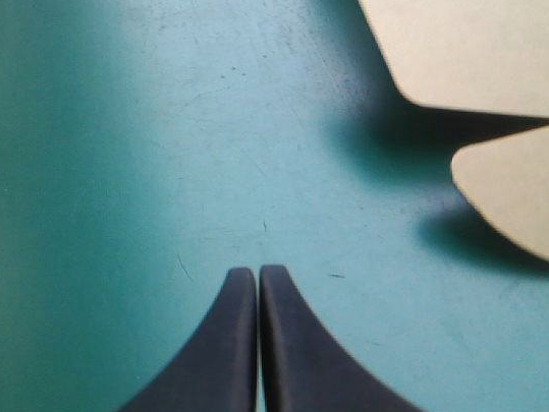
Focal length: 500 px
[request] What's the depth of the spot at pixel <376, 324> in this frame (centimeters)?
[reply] Close to 28.1 cm.
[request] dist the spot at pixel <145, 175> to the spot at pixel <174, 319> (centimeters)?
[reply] About 10.2 cm.
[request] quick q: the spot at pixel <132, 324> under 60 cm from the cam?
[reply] Yes.
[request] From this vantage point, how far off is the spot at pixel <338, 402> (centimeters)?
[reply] That's 6.8 cm.
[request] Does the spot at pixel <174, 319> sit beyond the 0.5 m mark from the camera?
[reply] No.
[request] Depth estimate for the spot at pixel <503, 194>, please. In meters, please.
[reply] It's about 0.333 m away.
